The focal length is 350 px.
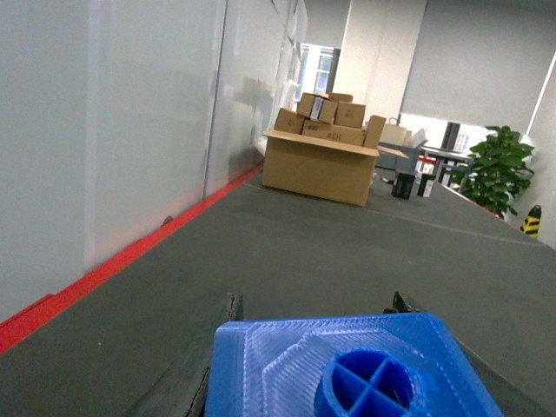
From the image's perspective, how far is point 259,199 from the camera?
52.46 inches

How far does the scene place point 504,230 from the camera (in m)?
1.554

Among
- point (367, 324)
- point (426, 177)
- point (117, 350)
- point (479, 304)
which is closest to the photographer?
point (367, 324)

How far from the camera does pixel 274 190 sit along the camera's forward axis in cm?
151.9

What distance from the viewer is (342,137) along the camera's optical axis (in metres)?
1.473

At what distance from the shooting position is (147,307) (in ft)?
1.856

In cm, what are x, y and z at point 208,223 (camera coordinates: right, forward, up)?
(-21.4, 98.4, -1.9)

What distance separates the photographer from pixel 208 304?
604 millimetres

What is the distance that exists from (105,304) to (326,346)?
0.578 meters

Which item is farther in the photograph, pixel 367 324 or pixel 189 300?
pixel 189 300

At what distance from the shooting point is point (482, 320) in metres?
0.718

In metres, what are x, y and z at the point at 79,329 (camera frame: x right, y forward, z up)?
(-0.290, 0.486, -0.160)

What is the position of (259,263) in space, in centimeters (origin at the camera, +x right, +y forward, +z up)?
(-5.7, 79.0, -10.7)

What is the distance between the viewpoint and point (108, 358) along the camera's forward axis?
445mm

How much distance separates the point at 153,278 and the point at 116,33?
1.471ft

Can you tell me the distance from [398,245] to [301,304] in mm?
550

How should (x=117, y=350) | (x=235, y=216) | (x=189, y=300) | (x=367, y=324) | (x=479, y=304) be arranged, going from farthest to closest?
1. (x=235, y=216)
2. (x=479, y=304)
3. (x=189, y=300)
4. (x=117, y=350)
5. (x=367, y=324)

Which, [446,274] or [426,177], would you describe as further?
[426,177]

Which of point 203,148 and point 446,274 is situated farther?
point 203,148

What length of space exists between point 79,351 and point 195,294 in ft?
0.695

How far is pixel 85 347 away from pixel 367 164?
1.234 metres

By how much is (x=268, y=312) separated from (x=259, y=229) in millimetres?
422

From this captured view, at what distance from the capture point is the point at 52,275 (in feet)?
1.855
